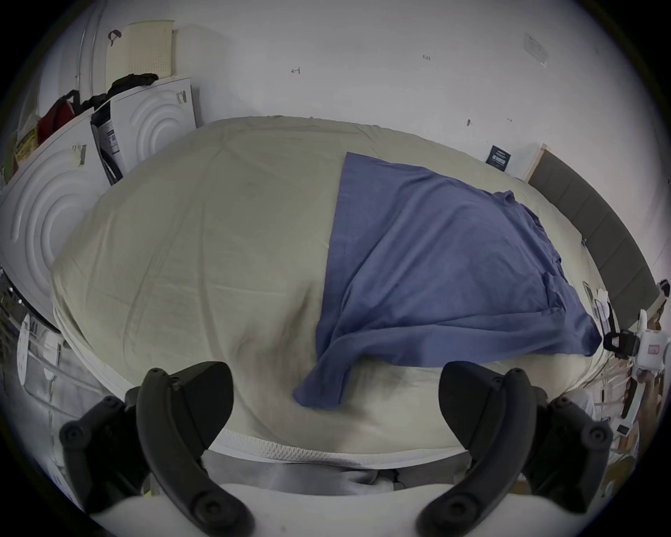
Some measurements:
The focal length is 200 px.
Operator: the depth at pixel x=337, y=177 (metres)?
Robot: Its depth is about 0.362m.
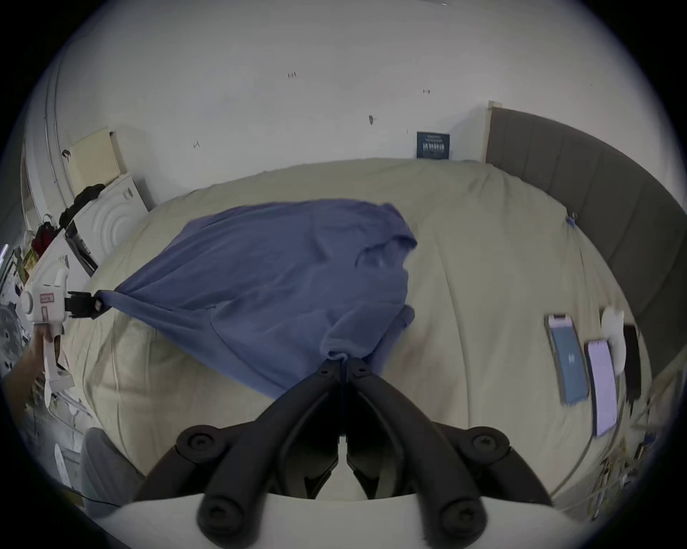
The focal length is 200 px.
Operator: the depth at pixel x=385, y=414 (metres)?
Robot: Its depth is about 0.061m.
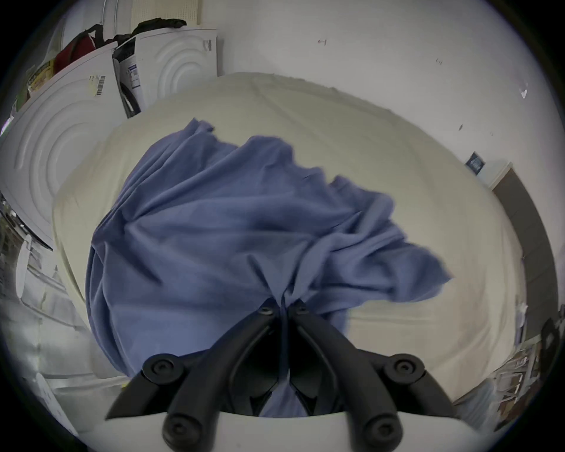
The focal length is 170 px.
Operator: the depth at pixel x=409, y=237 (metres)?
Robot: Its depth is about 0.238m.
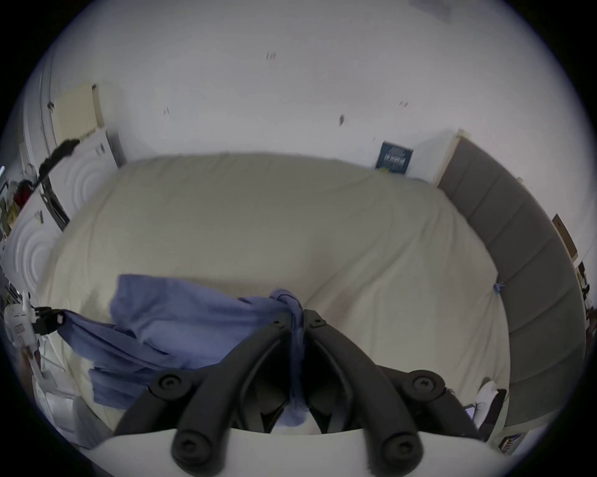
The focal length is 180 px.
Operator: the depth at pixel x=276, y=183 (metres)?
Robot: Its depth is about 0.584m.
